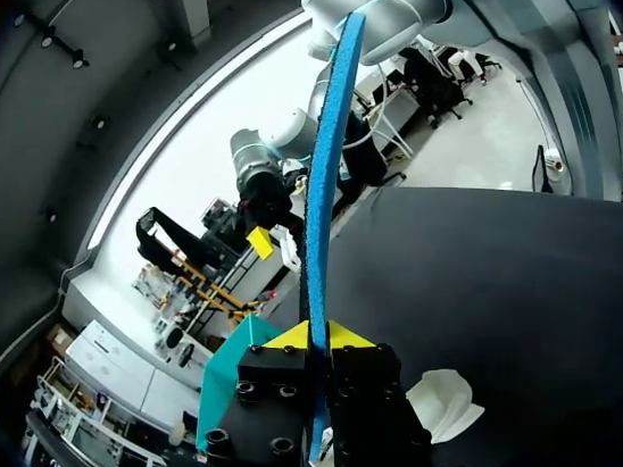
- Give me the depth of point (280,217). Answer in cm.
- 41.0 cm
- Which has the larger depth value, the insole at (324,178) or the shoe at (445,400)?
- the shoe
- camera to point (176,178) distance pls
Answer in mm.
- 2772 mm
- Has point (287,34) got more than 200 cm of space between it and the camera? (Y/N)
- Y
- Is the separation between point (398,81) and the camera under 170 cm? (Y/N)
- N
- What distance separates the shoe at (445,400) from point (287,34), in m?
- 4.152 m
